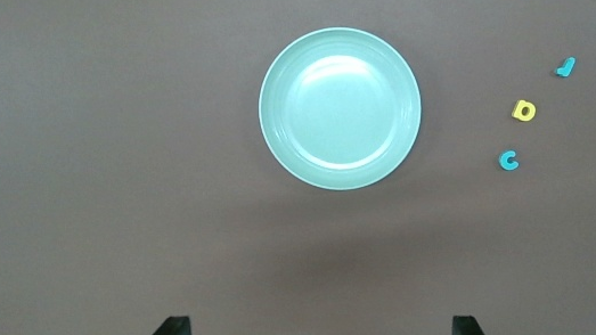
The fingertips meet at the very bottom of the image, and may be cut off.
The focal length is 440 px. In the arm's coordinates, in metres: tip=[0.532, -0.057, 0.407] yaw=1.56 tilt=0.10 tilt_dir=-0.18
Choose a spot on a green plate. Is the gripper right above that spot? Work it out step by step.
Green plate: pixel (339, 108)
Spot straight below the gripper: (348, 149)
Offset right in the image ≈ -0.011 m
Offset up in the image ≈ 0.052 m
Image right, in the arm's axes = (cos(yaw), sin(yaw)) = (cos(1.56), sin(1.56)) = (0.011, 1.000)
Image up, in the arm's axes = (-sin(yaw), cos(yaw)) = (-1.000, 0.011)
Move = offset right × image right + offset up × image up = -0.011 × (0.011, 1.000) + 0.052 × (-1.000, 0.011) = (-0.052, -0.010) m
Goal = tip + move = (0.532, -0.057) + (-0.052, -0.010) = (0.480, -0.067) m
Distance to move = √((-0.052)² + (-0.010)²) = 0.053 m
Lined up (within 0.02 m)? 0.053 ≥ 0.02, so no
